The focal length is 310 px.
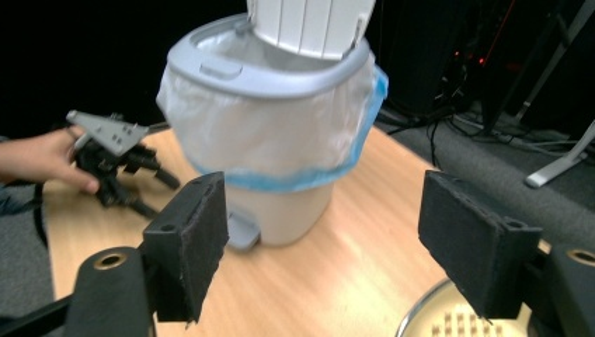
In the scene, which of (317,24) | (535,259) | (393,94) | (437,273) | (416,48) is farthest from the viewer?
(393,94)

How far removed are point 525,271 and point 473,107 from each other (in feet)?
7.444

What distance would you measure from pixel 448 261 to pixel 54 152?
18.94 inches

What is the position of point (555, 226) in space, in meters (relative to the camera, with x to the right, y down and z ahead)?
(1.116, 0.247, 1.303)

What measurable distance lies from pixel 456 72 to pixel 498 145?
481 millimetres

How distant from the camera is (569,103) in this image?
5.410 feet

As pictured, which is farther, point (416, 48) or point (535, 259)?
point (416, 48)

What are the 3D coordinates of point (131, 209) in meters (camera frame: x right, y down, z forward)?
(-0.232, 0.057, 0.426)

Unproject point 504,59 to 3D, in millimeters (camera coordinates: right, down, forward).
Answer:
(1204, -635, 1746)

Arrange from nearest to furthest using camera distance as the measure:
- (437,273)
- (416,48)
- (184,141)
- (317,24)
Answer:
(184,141) → (317,24) → (437,273) → (416,48)

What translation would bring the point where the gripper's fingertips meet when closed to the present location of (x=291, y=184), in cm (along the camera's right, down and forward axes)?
(-1.4, 0.8, 21.4)

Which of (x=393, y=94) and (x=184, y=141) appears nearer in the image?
(x=184, y=141)

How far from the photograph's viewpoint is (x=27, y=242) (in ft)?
3.664

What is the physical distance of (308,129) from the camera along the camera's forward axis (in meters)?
0.281

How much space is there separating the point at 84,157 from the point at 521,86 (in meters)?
2.217

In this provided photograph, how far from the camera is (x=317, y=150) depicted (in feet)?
0.990

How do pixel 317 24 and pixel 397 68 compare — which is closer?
pixel 317 24

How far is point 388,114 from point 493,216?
1884 mm

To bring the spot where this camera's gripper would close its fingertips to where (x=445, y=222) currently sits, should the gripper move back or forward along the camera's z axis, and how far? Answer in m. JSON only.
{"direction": "back", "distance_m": 0.027}

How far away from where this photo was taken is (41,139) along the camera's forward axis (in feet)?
1.308

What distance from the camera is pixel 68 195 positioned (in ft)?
1.561

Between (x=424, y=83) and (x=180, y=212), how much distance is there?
71.23 inches

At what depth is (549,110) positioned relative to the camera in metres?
1.722

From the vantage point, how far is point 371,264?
0.414m

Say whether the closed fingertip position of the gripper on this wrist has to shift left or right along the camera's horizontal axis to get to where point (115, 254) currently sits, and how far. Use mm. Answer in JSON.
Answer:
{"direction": "left", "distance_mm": 47}

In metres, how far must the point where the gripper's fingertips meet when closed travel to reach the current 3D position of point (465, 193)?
0.048

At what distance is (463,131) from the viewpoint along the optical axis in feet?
5.841
